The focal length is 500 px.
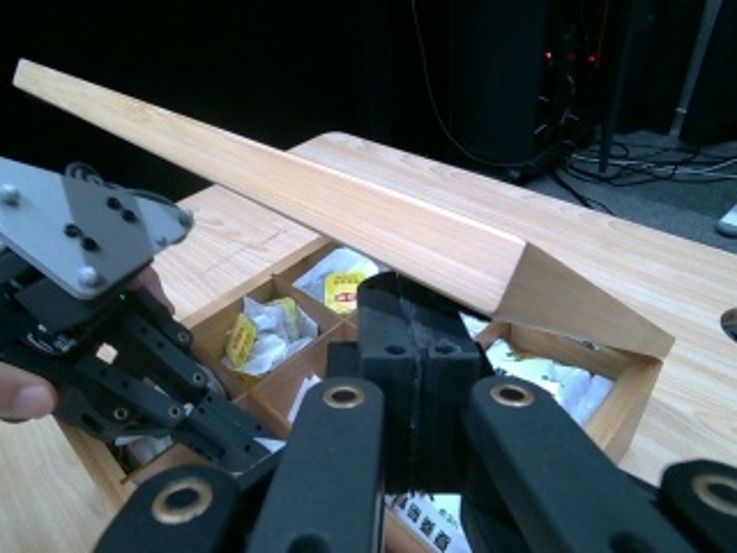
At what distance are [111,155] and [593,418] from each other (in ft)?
3.286

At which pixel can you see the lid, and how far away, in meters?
(330, 208), 0.087 meters

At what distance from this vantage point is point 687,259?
42.9cm

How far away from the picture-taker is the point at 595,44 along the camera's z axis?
6.414 feet

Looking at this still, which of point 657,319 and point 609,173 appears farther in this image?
point 609,173

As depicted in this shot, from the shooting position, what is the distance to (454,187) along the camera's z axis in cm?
55.8

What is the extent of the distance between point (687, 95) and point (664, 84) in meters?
0.101

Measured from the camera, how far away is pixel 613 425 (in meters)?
0.227

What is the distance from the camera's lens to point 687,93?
6.728ft

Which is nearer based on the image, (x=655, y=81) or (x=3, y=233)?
(x=3, y=233)

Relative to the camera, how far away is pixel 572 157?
6.779 feet

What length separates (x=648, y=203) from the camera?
1.761 m

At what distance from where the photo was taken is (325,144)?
68.7cm

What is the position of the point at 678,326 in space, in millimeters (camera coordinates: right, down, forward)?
(227, 36, 371)

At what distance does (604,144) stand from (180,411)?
1.859m

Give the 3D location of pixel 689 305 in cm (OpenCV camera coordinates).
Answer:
(24.5, 2.2, 38.7)

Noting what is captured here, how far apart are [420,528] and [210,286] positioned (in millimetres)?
306

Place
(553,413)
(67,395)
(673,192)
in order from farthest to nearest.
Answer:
(673,192) → (67,395) → (553,413)
